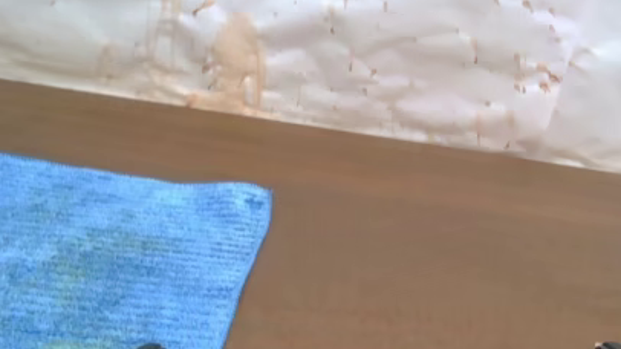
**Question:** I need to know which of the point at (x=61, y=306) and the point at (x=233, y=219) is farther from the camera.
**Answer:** The point at (x=233, y=219).

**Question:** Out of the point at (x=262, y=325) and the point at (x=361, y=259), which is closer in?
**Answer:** The point at (x=262, y=325).

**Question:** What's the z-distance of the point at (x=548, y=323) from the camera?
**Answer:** 35.5cm.

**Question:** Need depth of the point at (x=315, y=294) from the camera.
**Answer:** 35.6cm.

